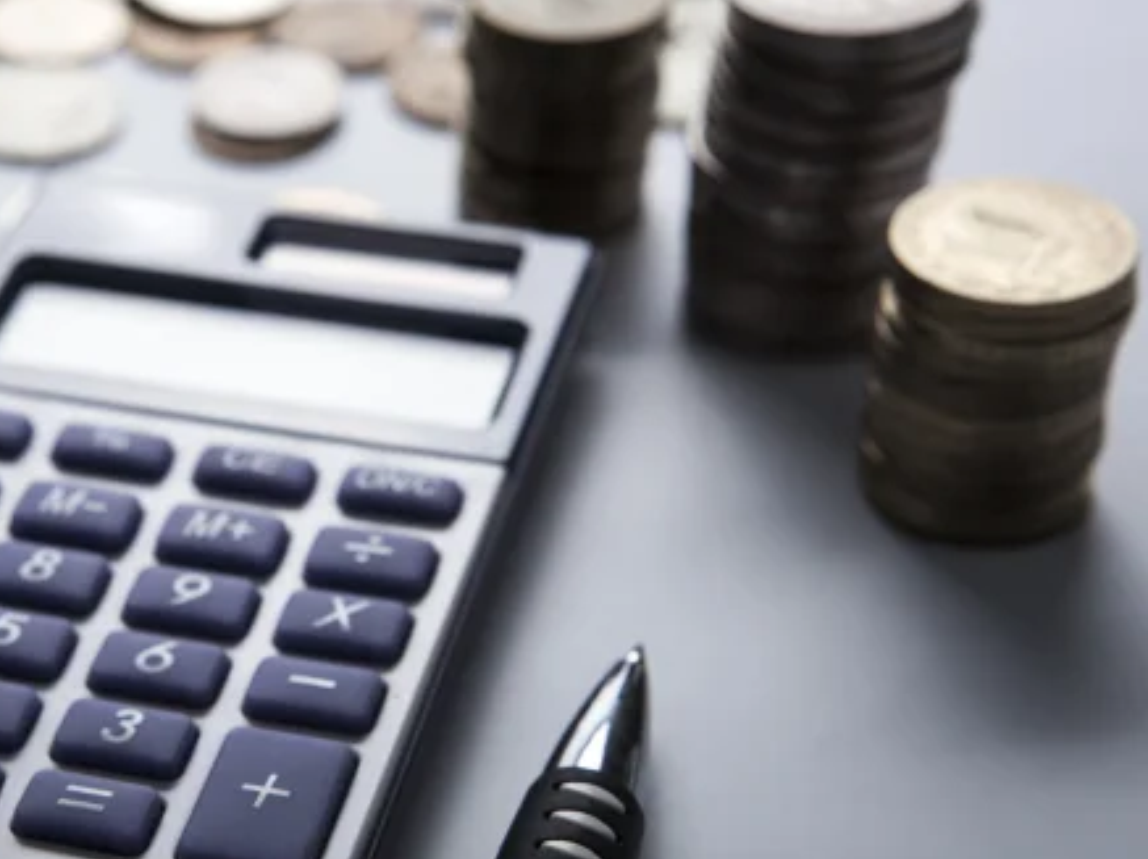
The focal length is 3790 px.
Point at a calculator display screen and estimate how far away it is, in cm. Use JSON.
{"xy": [256, 355], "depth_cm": 39.7}
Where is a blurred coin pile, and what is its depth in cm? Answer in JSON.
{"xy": [994, 358], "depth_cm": 36.7}
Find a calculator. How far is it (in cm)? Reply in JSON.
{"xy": [140, 587], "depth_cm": 36.8}
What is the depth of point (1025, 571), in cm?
38.1
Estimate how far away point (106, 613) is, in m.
0.37
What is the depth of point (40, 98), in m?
0.45
